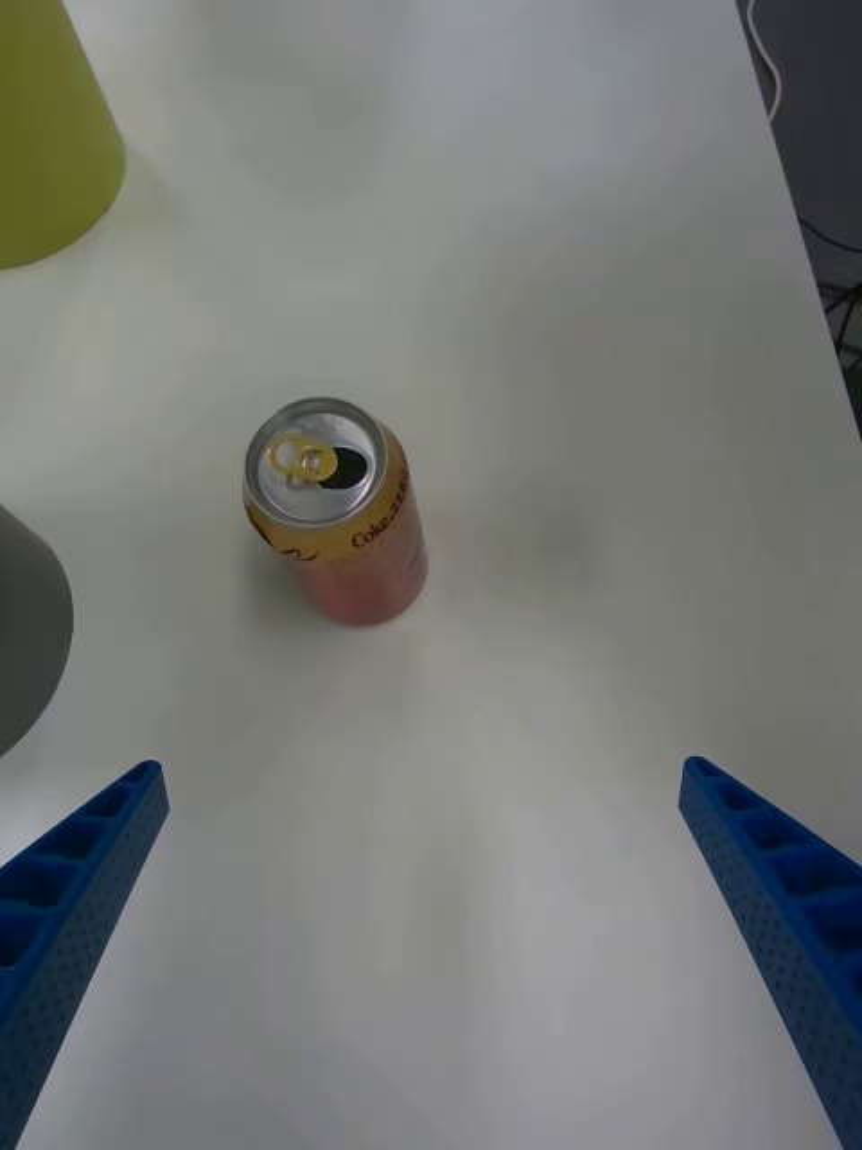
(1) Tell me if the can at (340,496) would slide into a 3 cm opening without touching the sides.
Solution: No
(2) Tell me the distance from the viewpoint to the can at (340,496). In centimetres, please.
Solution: Roughly 25.8 cm from the viewpoint.
